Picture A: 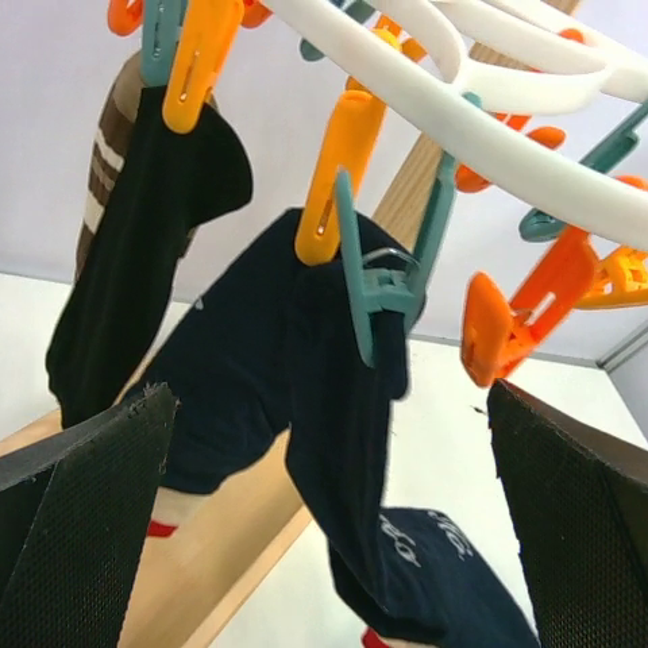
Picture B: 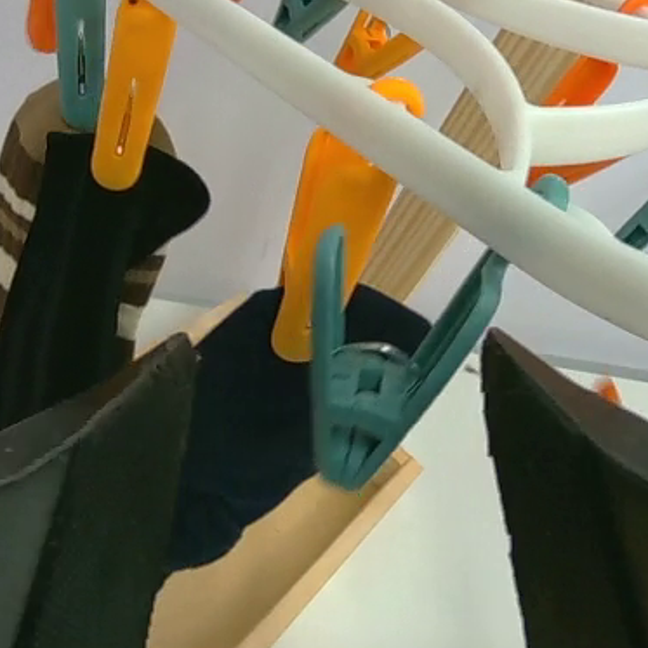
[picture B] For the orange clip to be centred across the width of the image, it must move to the right.
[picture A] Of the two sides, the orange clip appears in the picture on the left.
